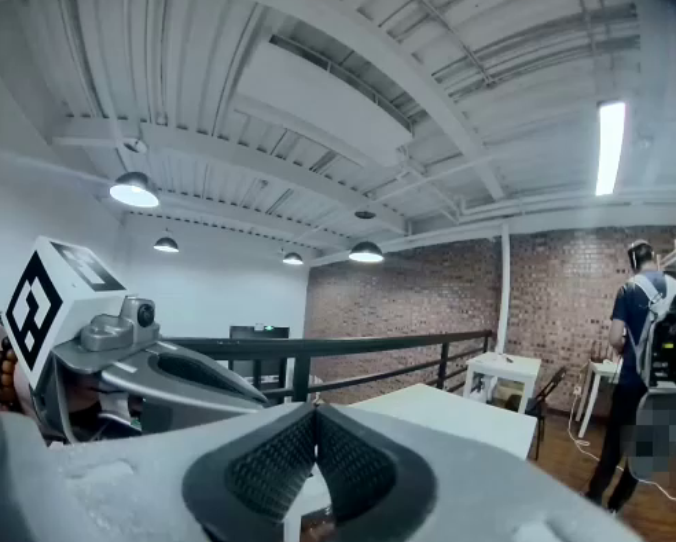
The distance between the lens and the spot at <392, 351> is 3.57 meters.
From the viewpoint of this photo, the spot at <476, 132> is 1.61 meters away.
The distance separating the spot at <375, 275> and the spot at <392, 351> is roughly 1.53 meters.
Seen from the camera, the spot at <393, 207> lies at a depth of 3.34 meters.
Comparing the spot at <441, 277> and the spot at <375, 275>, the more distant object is the spot at <375, 275>.
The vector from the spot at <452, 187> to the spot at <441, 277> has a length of 1.32 meters.
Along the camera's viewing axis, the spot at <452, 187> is 2.51 meters out.
